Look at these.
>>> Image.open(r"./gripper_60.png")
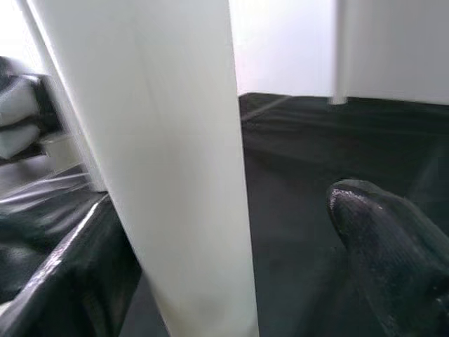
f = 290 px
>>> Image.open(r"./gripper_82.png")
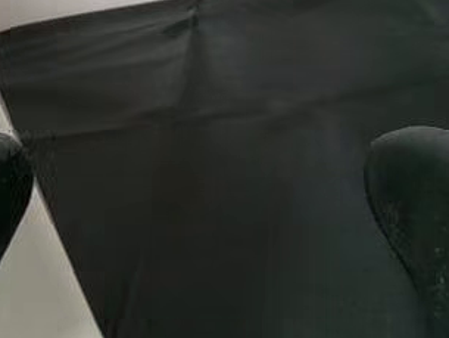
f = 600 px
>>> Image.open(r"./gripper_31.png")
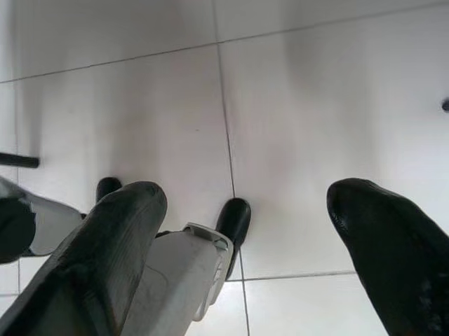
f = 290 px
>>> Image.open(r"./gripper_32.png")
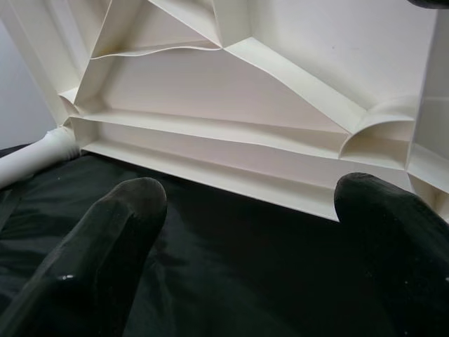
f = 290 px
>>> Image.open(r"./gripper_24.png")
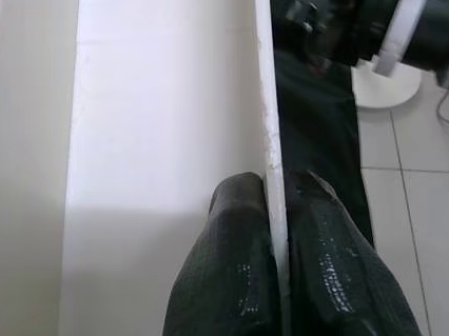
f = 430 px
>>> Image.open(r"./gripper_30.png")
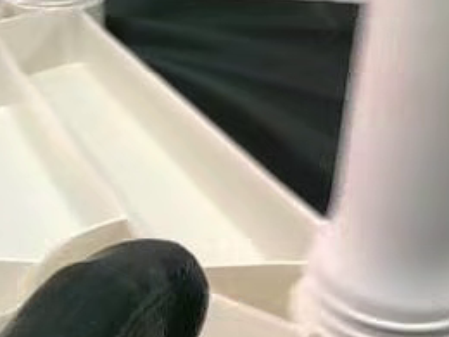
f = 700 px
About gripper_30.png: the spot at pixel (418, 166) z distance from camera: 6 in
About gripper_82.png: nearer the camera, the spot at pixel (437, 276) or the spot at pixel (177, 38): the spot at pixel (437, 276)
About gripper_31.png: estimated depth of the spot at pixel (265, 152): 24 in
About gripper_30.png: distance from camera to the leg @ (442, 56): 5 in
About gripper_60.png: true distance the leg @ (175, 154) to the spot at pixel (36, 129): 9 in
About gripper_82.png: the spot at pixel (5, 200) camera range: 4 in
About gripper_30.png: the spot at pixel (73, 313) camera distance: 3 in
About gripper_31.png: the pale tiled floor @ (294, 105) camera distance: 24 in
